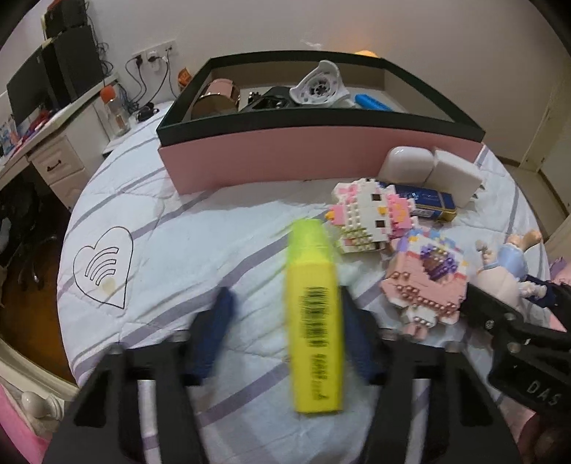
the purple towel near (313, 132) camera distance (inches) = Not found.
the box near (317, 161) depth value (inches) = 6.1
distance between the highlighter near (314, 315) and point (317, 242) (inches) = 1.6
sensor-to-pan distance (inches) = No pan visible.
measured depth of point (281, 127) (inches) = 5.2
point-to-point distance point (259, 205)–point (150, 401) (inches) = 5.6
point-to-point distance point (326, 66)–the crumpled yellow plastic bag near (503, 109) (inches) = Can't see any crumpled yellow plastic bag.
